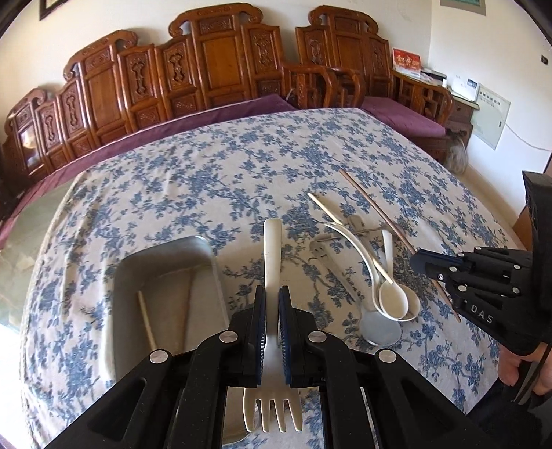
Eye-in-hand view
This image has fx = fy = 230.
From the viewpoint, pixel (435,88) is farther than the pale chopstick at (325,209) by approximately 0.564 m.
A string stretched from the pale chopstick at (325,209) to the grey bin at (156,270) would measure 0.247 m.
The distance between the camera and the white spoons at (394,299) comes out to 0.201 m.
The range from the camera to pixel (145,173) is 0.447 m.
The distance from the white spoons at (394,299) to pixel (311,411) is 0.139 m.
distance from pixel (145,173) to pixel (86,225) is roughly 0.181 m
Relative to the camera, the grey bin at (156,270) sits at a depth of 0.248 m.
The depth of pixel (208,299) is 0.239 m.
